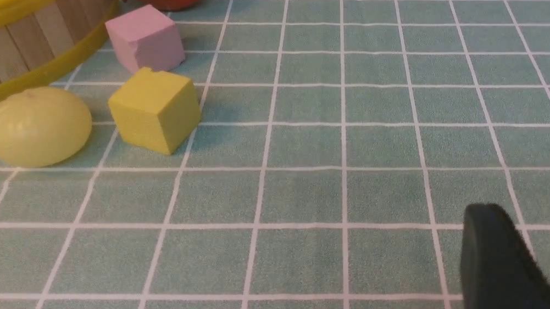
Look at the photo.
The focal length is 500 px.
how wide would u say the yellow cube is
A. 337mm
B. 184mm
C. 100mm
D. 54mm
D.
